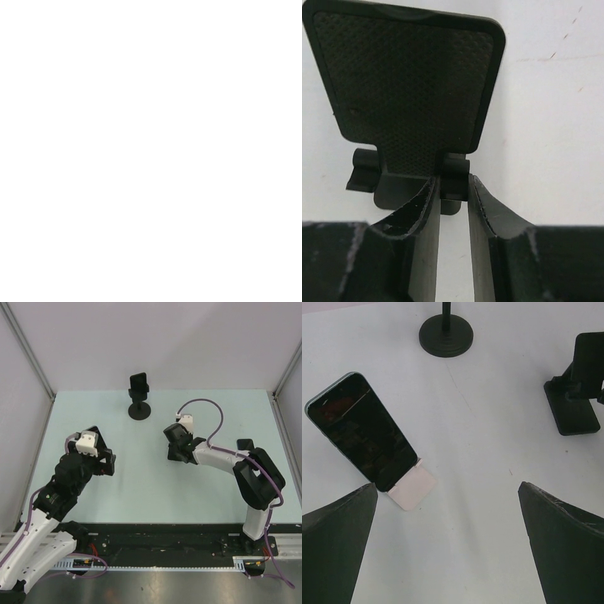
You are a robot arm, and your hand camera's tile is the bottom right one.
The side of the gripper that the phone stand at (412, 489) is on is the left.
The camera sees the phone stand at (412, 489) at a depth of 0.377 m.
The off-center distance of the round-based stand at (446, 337) from the gripper centerline is 0.005 m to the left.
